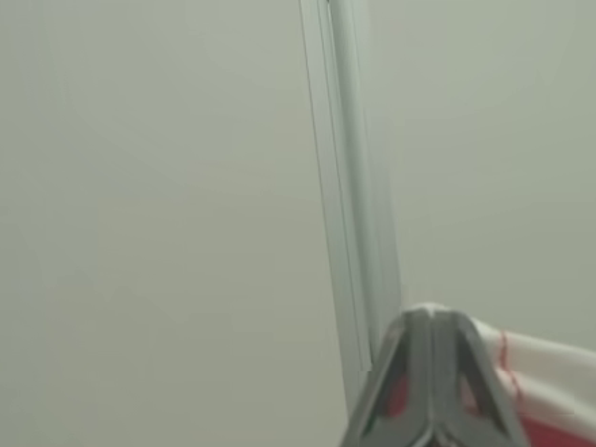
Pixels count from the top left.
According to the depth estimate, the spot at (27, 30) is 0.590 m from the camera.
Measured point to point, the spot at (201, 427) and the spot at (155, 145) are 0.236 m apart.
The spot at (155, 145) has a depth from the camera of 0.599 m.
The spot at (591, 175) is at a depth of 0.731 m.
